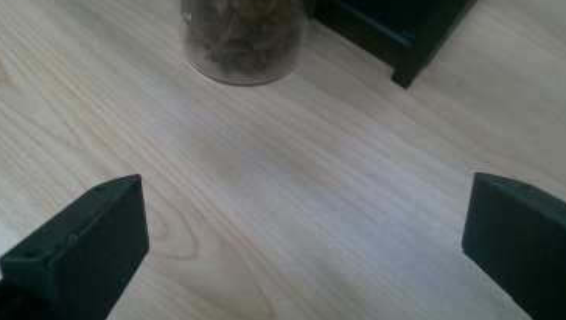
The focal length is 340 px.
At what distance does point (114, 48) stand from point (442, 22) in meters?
0.150

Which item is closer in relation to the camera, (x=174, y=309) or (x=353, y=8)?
(x=174, y=309)

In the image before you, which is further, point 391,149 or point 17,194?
point 391,149

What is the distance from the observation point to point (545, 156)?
0.168 meters

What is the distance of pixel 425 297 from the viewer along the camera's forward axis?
13.1 centimetres

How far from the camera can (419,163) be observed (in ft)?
0.514

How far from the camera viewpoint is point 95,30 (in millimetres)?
167

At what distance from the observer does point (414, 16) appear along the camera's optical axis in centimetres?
17.5

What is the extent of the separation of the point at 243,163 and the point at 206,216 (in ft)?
0.091

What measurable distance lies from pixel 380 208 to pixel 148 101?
0.373 feet

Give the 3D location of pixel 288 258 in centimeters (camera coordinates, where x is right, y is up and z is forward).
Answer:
(0.2, -3.8, 13.1)

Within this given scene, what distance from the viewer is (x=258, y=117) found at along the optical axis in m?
0.157

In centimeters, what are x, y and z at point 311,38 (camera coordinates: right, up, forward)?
(1.5, 6.6, 18.3)

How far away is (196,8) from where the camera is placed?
13.2 cm

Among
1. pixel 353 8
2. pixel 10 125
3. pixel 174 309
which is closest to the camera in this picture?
pixel 174 309

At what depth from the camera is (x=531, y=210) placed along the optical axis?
0.229 ft

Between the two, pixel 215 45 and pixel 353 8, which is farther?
pixel 353 8

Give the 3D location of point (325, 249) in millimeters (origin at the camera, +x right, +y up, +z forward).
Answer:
(17, -35, 134)

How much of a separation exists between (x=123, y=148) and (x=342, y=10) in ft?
0.407

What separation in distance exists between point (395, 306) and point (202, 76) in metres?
0.130

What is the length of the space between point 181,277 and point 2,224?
0.230 feet

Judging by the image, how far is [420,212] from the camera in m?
0.146

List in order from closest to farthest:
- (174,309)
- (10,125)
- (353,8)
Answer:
(174,309) → (10,125) → (353,8)
